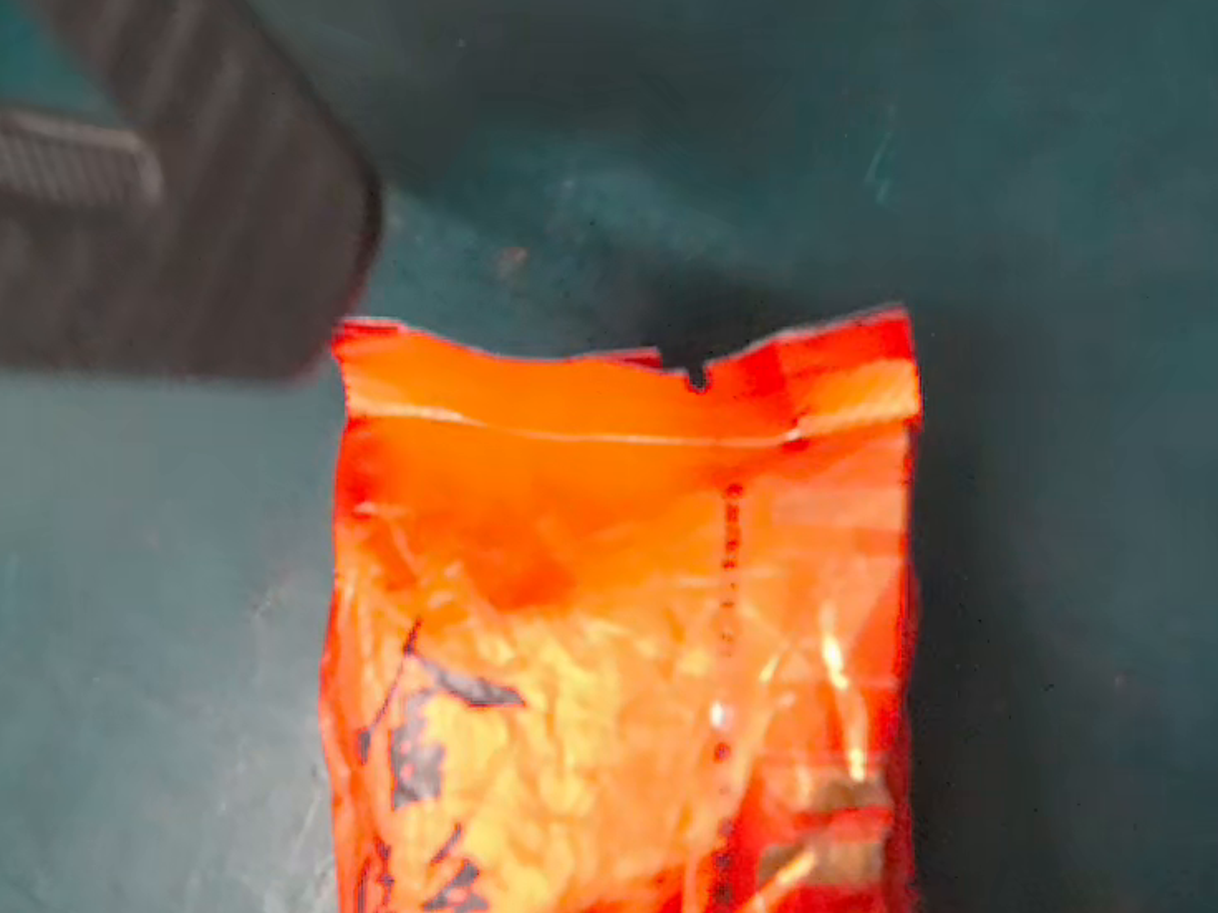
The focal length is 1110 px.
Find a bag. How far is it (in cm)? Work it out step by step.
Position in the image: (612, 673)
Endpoints: (340, 886), (911, 869)
Apparent size = sqrt((911 - 340)^2 + (886 - 869)^2) = 571 px
Physical size ≈ 4.8 cm
Distance = focal length * physical size / apparent size = 1110 * 4.8 / 571 = 9.3 cm
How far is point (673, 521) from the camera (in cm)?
9.3
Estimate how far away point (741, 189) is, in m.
0.129
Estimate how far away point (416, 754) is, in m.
0.094
